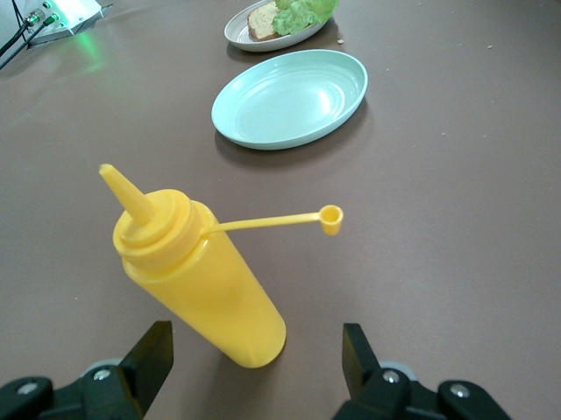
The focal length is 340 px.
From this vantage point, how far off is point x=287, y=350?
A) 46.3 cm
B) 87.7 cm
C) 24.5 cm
C) 24.5 cm
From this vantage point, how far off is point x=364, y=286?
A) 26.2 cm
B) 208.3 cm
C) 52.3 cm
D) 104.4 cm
A) 26.2 cm
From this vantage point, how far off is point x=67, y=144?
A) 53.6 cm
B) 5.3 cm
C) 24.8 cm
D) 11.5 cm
A) 53.6 cm
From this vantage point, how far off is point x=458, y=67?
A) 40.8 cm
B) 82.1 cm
A) 40.8 cm
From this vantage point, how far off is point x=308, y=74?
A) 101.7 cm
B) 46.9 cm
B) 46.9 cm
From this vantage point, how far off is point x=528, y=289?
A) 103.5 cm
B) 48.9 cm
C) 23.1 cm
C) 23.1 cm
